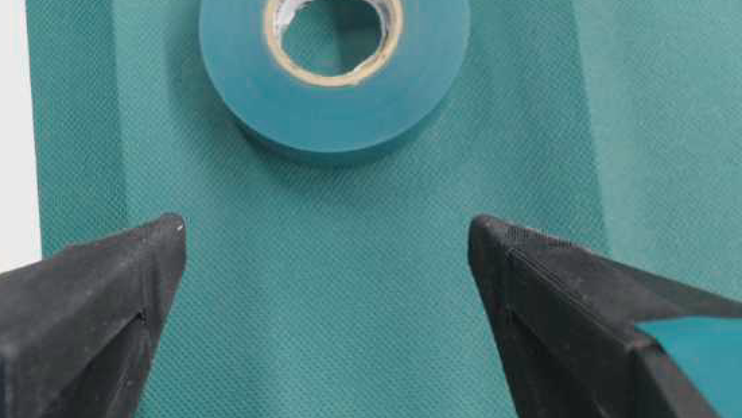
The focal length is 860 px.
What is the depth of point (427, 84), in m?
0.22
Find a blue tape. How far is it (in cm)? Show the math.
Pixel: (315, 124)
Edges: (199, 32), (467, 32)
Size in the image = 467 − 199 = 268 px
True size ≈ 7.1 cm
Depth = focal length × true size ÷ size in the image = 860 × 7.1 ÷ 268 = 22.8 cm
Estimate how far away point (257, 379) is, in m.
0.23
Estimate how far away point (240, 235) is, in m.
0.24
